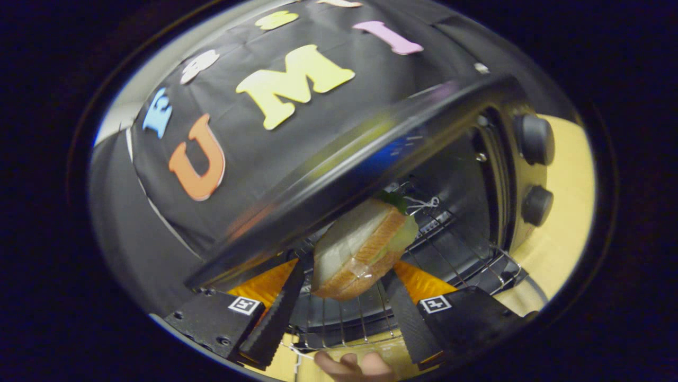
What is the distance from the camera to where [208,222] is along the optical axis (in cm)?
51.8

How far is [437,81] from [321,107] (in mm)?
444

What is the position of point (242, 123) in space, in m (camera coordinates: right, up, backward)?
(-0.335, 0.282, -0.456)

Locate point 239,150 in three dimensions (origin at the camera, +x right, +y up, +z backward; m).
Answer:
(-0.341, 0.176, -0.473)

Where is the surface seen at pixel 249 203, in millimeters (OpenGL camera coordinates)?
(-307, -22, -510)

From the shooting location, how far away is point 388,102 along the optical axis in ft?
1.444

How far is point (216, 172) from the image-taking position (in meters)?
0.483

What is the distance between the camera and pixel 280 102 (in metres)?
0.446

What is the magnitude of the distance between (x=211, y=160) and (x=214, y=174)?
6.1cm

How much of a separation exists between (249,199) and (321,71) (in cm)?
54.4

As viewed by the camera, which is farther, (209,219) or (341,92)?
(209,219)

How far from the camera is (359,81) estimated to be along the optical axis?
1.400 feet

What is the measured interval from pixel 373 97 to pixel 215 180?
61.1 centimetres

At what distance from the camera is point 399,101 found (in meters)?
0.438

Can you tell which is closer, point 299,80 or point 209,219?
point 299,80

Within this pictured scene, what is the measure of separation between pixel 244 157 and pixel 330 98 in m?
0.341

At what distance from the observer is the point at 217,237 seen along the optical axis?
53.4 cm

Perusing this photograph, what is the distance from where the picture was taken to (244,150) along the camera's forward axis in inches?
18.67

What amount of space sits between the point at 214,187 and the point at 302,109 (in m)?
0.428

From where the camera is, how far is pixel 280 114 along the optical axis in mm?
454
